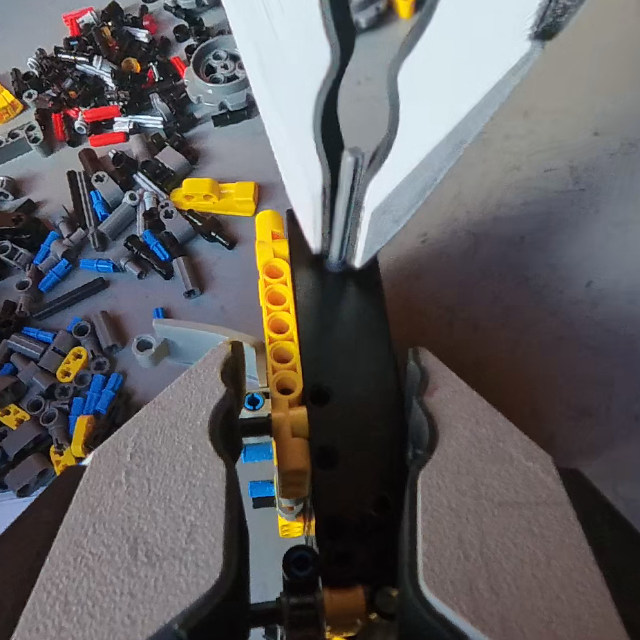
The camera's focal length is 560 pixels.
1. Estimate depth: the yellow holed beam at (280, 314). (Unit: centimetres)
13.7 cm.
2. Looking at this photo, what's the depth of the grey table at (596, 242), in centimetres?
21.7 cm.
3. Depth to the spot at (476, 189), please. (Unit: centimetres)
23.5 cm.
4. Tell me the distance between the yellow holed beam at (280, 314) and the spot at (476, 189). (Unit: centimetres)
13.2 cm.
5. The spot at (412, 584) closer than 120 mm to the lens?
Yes.
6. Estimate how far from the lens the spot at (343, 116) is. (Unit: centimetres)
26.2 cm.
